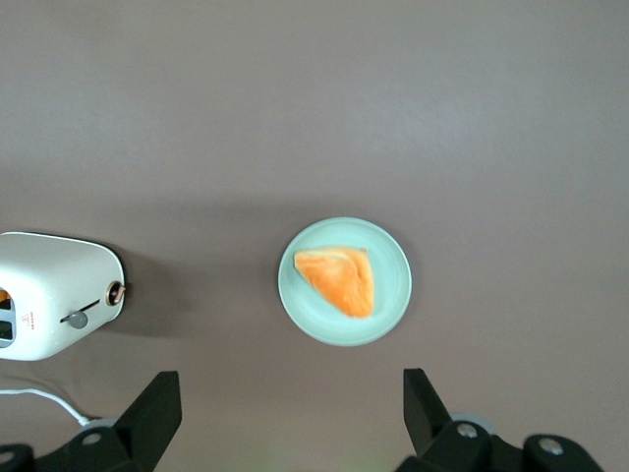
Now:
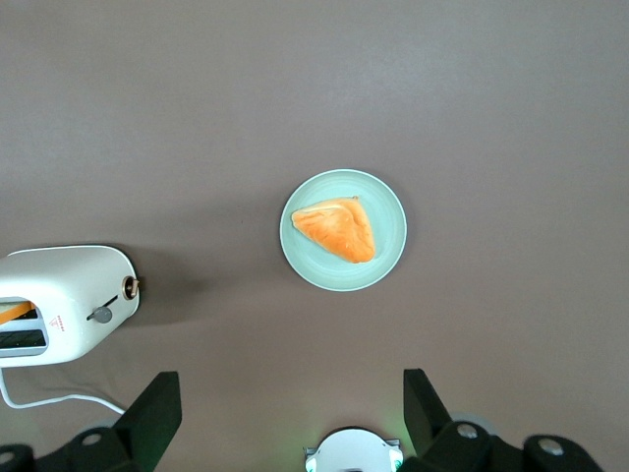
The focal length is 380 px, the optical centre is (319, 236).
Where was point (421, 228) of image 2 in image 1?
[425, 294]
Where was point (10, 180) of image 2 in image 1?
[22, 160]
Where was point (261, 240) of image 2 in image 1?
[259, 272]
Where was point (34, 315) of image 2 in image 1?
[8, 306]
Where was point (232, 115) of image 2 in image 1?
[255, 141]
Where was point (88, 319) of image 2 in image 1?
[62, 321]
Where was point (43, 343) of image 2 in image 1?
[10, 337]
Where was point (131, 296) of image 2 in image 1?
[114, 302]
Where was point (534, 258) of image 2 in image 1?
[538, 349]
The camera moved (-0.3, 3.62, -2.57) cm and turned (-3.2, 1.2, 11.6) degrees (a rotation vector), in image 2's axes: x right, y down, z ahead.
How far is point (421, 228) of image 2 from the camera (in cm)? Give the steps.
Match in image 1: (425, 294)
Lens distortion: small
With the camera's turn undone = (425, 294) rotated by (3.2, -1.2, -11.6) degrees = (423, 251)
Disparity in y = 251 - 228 = 23 px
Pixels from centre = 251 - 236 = 15 px
Depth = (focal length * move down - pixels from centre * move ahead) / disparity = (380 * 3.62 - 15 * (-2.57)) / 23 = (1375.6 - (-38.55)) / 23 = 1414.15 / 23 = 61.5 cm
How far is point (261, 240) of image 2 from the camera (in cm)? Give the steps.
Match in image 1: (259, 272)
Lens distortion: small
With the camera's turn undone = (259, 272) rotated by (3.2, -1.2, -11.6) degrees = (257, 263)
Disparity in y = 263 - 240 = 23 px
Pixels from centre = 263 - 236 = 27 px
Depth = (focal length * move down - pixels from centre * move ahead) / disparity = (380 * 3.62 - 27 * (-2.57)) / 23 = (1375.6 - (-69.39)) / 23 = 1444.99 / 23 = 62.8 cm
